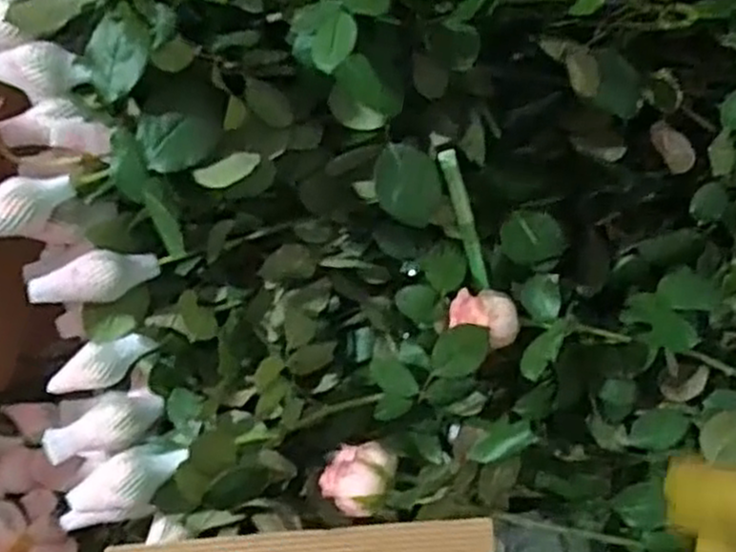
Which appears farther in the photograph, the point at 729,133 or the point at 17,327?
the point at 17,327

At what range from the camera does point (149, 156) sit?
0.500m

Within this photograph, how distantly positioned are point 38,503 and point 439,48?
0.486 metres

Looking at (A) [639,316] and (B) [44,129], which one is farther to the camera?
(A) [639,316]

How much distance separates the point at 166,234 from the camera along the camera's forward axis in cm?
50.4

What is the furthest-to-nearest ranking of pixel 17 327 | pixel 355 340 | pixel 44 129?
pixel 17 327 → pixel 355 340 → pixel 44 129

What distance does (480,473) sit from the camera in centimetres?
53.0

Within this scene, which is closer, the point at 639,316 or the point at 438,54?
the point at 438,54

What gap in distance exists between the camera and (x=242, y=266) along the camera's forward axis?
57.1 cm

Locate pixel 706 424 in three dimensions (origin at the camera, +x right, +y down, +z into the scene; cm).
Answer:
(25.2, 11.1, 56.4)

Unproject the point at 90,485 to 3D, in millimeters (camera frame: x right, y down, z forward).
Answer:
(-194, 146, 529)

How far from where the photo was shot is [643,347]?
559mm

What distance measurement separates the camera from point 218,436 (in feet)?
1.720

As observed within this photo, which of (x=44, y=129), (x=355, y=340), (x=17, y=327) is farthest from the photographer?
(x=17, y=327)

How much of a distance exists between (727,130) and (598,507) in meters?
0.306

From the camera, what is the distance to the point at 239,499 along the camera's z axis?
52.6cm

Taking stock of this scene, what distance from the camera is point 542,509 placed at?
562mm

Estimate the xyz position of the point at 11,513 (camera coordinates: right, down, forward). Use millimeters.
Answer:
(-285, 190, 606)

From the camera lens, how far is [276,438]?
55.6 cm

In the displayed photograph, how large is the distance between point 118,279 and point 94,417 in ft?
0.344

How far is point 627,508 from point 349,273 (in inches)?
10.38

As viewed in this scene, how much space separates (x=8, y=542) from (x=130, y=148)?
1.074ft

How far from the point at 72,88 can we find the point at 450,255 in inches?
11.76
